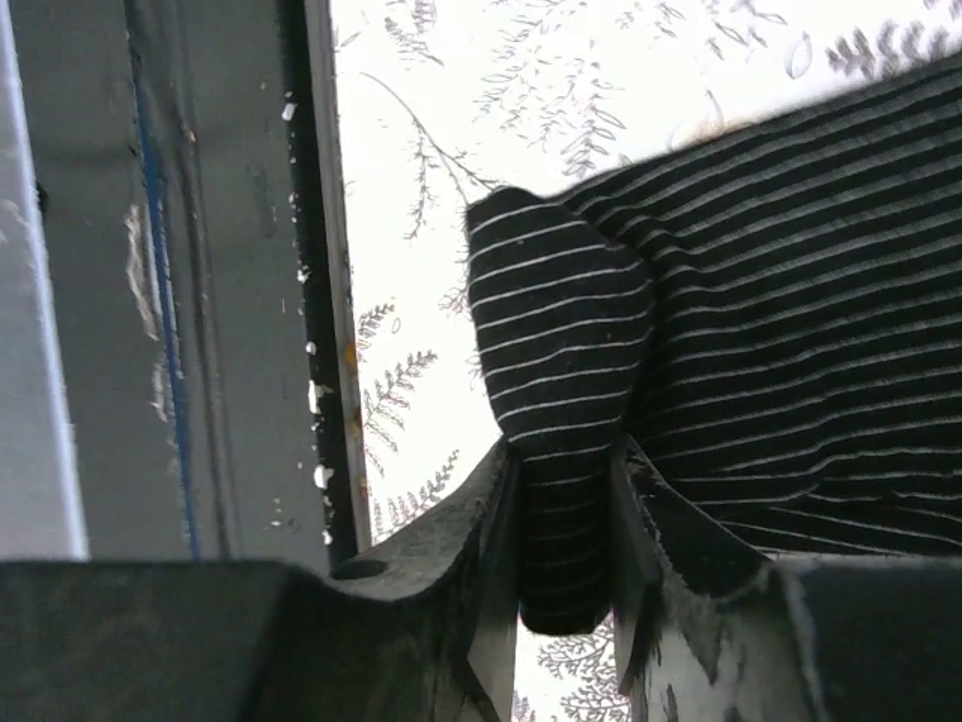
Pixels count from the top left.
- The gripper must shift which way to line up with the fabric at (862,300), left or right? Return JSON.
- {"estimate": "right"}
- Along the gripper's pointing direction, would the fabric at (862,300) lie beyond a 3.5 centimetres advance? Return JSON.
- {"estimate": false}
